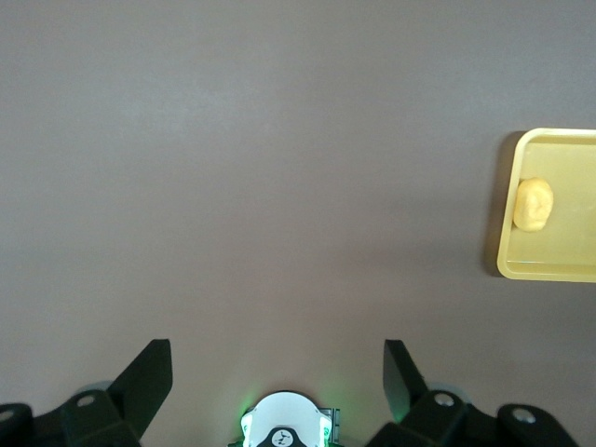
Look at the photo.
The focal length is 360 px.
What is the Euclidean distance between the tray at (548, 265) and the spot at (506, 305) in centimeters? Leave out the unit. 10.4
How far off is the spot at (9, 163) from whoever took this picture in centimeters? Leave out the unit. 65.1
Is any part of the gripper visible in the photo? Yes, along the bottom edge.
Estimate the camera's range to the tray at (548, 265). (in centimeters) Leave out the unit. 64.7
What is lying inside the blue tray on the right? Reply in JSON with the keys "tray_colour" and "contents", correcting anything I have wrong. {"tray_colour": "yellow, not blue", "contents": "one rounded, pale yellow lump"}
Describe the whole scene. A shallow yellow tray with a rounded yellowish lump in it sits on a plain greyish surface, partly cut off by the right edge of the photo. Along the bottom are two black gripper fingers with a white rounded part between them that glows green at its sides. The rest of the surface is empty.
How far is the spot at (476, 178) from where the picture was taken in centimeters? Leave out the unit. 62.4
